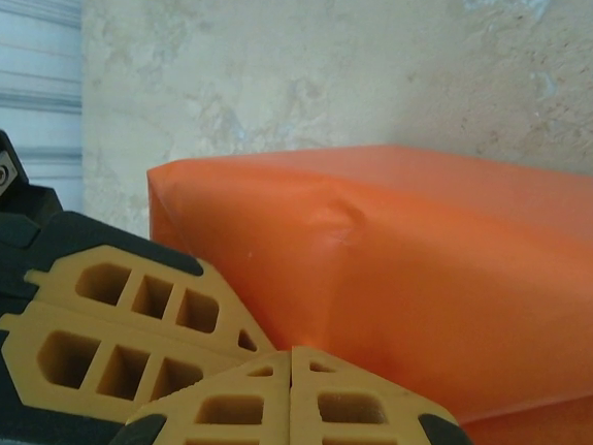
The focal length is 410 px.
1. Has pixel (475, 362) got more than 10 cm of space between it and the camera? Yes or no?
no
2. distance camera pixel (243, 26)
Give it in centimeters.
32.4 cm
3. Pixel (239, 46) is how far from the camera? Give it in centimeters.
33.1 cm
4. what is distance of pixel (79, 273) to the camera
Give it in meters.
0.093 m
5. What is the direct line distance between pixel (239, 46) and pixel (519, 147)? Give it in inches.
9.0 in
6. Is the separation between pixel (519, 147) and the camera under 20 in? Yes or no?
yes
